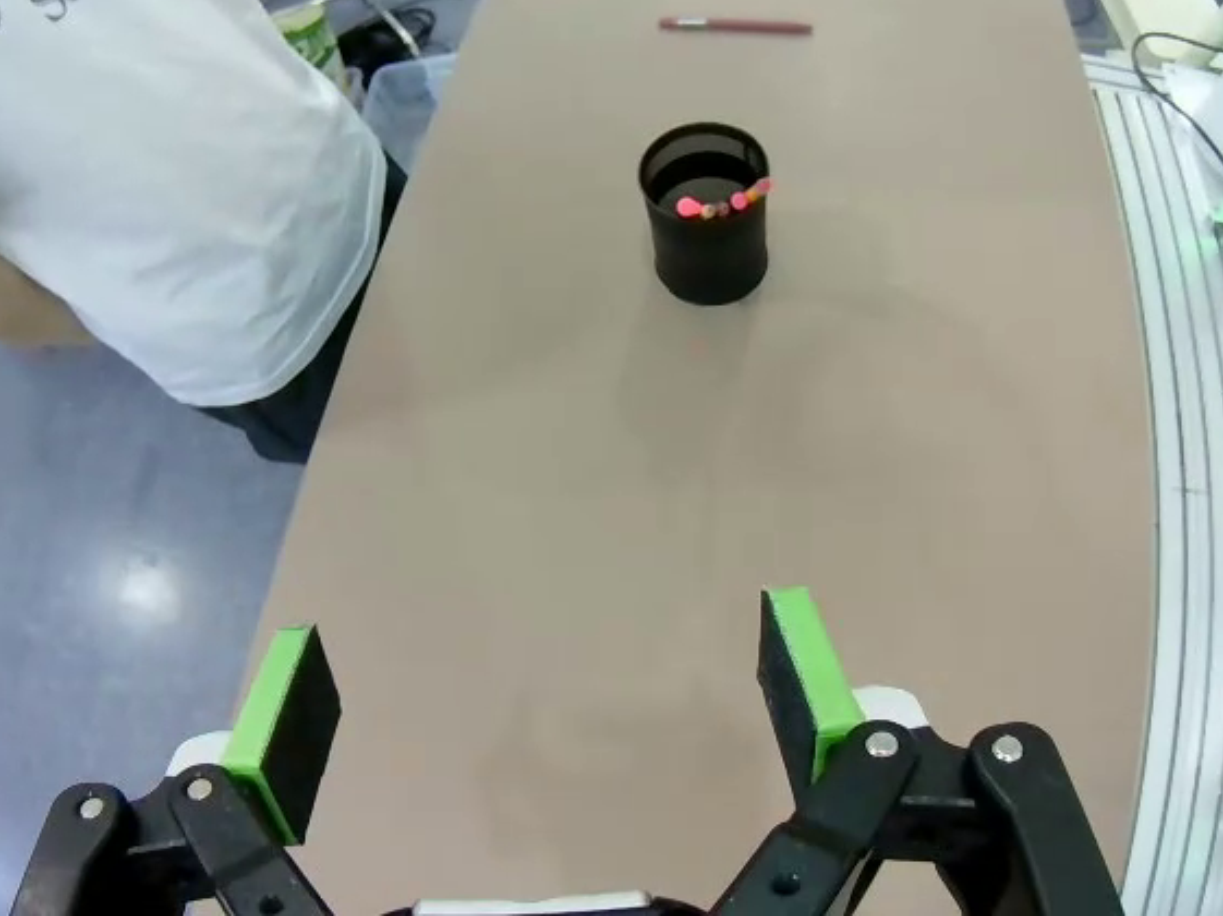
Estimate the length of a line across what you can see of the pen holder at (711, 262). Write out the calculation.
True span ~ 12.5 cm
Edges: (704, 123), (704, 304)
Span in the image = 304 - 123 = 181 px
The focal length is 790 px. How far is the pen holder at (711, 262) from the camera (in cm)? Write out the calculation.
Distance = focal length * true span / span in the image = 790 * 12.5 / 181 = 54.6 cm
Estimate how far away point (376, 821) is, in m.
0.46
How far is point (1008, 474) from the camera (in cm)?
44.8
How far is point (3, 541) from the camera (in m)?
1.84
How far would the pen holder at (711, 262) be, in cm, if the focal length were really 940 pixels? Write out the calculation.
Distance = focal length * true span / span in the image = 940 * 12.5 / 181 = 64.9 cm
